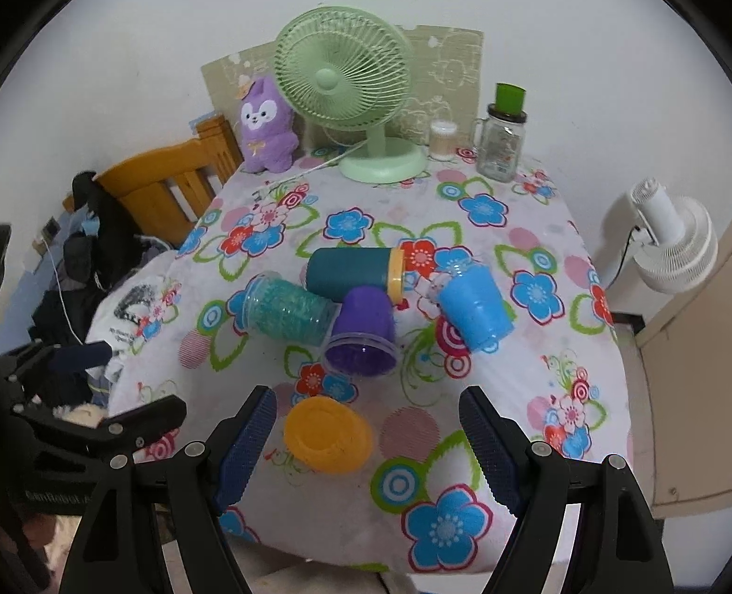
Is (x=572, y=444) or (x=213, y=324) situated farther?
(x=213, y=324)

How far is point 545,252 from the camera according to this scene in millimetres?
367

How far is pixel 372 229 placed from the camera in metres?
0.419

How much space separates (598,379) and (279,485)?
376 millimetres

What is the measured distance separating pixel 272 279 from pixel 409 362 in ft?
0.560

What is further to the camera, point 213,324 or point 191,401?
point 213,324

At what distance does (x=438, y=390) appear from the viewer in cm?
27.6

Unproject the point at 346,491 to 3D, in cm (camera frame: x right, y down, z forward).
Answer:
(-1.9, 18.2, 22.5)

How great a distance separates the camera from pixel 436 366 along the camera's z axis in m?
0.291

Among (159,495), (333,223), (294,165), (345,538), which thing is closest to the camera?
(159,495)

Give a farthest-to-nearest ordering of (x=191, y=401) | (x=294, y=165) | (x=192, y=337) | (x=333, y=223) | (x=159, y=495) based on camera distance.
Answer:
(x=294, y=165)
(x=333, y=223)
(x=192, y=337)
(x=191, y=401)
(x=159, y=495)

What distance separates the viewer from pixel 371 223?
0.428 m

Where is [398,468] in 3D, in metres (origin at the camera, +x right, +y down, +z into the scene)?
(0.031, 0.160, 0.235)

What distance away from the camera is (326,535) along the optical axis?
7.85 inches

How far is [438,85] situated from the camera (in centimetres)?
45.4

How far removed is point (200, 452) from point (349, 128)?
0.470 meters

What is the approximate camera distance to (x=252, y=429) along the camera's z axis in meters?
0.088

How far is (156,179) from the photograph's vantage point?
25.16 inches

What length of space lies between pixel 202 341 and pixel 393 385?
0.255m

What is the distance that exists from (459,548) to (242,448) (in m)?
0.242

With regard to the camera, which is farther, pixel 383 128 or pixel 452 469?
pixel 383 128

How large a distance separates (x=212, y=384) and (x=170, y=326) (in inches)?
5.33

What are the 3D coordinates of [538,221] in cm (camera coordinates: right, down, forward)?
(28.4, -12.9, 40.5)
